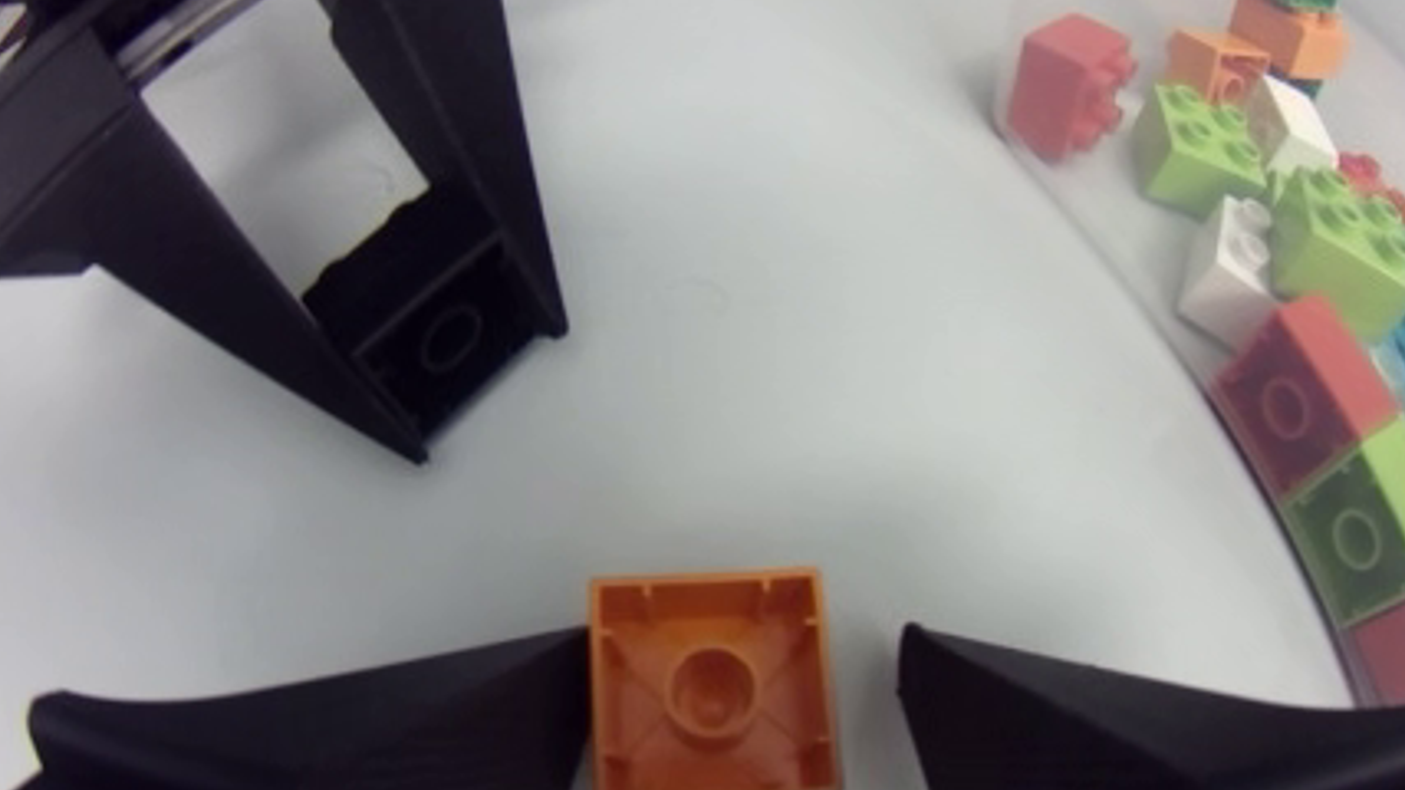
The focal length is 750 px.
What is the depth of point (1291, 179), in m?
0.102
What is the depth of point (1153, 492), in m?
0.136
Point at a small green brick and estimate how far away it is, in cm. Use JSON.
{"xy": [1340, 238], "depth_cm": 9.6}
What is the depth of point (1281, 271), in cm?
11.3
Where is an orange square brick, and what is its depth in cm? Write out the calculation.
Location: (712, 689)
Edge pixels: (592, 695), (826, 682)
Apparent size = sqrt((826 - 592)^2 + (695 - 682)^2) = 234 px
Real size ≈ 3.1 cm
Distance = focal length * real size / apparent size = 750 * 3.1 / 234 = 9.9 cm
